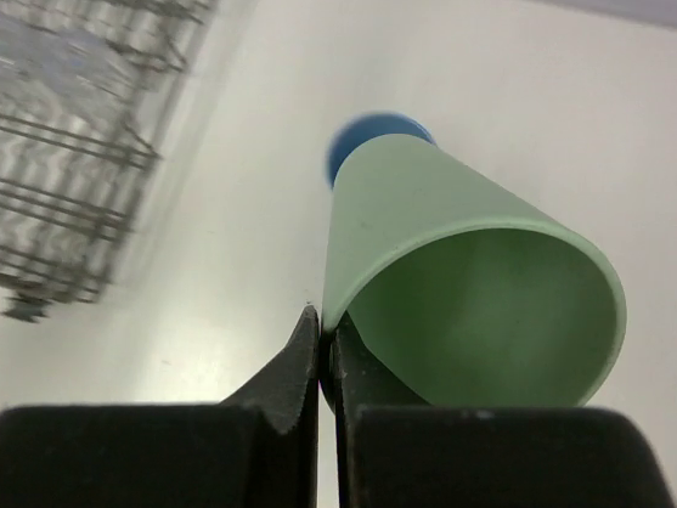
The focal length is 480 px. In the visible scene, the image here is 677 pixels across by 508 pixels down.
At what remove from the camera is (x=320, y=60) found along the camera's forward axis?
0.52 meters

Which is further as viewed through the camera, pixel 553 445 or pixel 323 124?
pixel 323 124

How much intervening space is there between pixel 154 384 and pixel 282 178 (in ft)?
0.79

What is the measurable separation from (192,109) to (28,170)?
193 millimetres

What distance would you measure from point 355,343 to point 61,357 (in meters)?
0.46

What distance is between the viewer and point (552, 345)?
0.520ft

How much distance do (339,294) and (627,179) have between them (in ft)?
1.52

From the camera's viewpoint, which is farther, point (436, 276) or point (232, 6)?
point (232, 6)

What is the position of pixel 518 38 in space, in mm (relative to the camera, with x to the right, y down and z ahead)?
(196, -236, 516)

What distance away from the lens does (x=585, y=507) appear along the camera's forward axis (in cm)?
3.0

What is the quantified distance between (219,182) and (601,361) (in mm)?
427

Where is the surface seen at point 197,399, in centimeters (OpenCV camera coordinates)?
(-13.5, 13.9, 45.4)

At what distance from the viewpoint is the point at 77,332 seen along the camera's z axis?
1.557 feet

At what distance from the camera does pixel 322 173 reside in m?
0.49

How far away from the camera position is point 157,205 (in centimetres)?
49.9

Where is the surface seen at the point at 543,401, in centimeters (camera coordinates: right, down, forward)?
(6.5, 4.7, 15.2)

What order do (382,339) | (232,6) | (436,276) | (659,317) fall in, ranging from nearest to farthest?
(382,339) < (436,276) < (659,317) < (232,6)

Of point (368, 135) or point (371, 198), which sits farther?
point (368, 135)

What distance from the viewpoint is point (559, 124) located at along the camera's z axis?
49.2 centimetres

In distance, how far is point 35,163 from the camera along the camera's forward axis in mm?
516

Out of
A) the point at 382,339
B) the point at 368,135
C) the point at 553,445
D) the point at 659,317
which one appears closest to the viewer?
the point at 553,445

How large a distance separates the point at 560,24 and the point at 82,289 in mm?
584

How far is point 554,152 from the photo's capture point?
486mm
